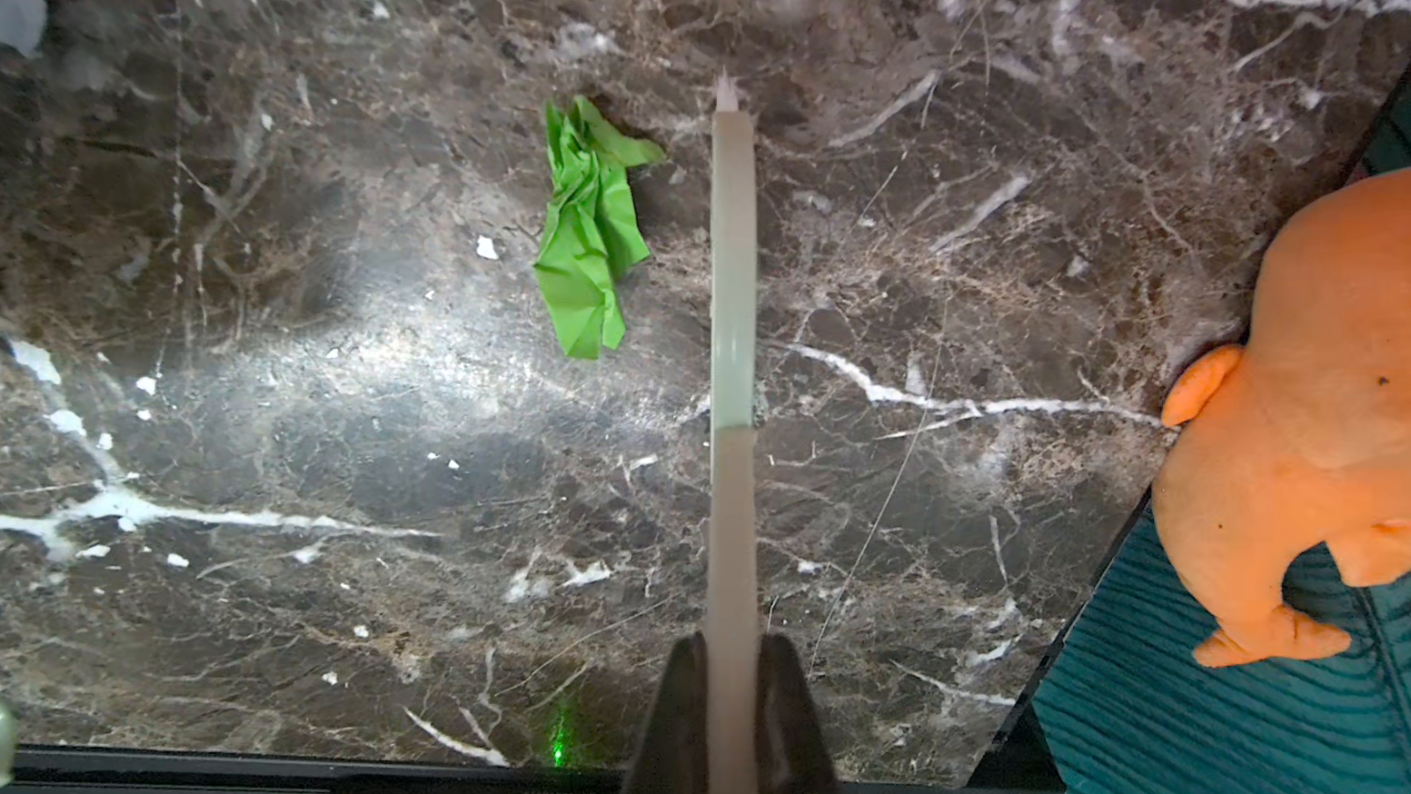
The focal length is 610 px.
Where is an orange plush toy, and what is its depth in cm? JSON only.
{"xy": [1406, 399], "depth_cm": 20.5}
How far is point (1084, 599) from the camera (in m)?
0.319
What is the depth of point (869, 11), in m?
0.196
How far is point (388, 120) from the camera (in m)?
0.182
